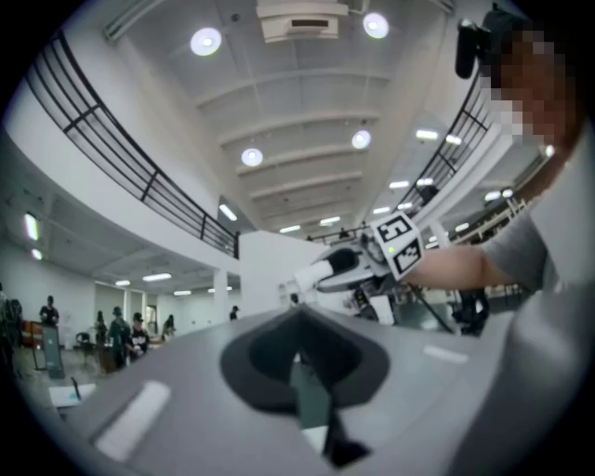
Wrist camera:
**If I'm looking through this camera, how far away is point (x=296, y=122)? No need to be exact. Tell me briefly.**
Roughly 3.6 m.

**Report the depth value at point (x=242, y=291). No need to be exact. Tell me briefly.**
3.6 m from the camera.

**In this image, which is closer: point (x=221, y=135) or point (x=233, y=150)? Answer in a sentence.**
Pretty sure it's point (x=221, y=135).

